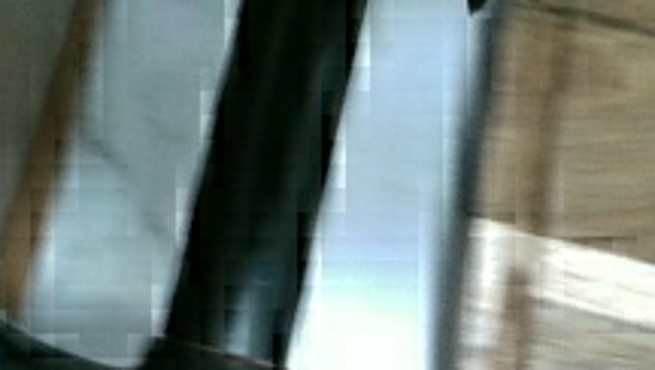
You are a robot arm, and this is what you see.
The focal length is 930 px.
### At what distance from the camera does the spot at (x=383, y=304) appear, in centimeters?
It's 21.9 centimeters away.

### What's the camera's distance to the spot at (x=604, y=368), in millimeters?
The camera is 219 millimeters from the spot at (x=604, y=368).

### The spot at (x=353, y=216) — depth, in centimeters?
22.2 centimeters.

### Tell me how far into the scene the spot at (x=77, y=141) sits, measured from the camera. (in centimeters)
The spot at (x=77, y=141) sits about 21.3 centimeters away.

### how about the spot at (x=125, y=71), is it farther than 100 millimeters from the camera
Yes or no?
yes

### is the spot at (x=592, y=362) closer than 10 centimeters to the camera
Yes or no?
no

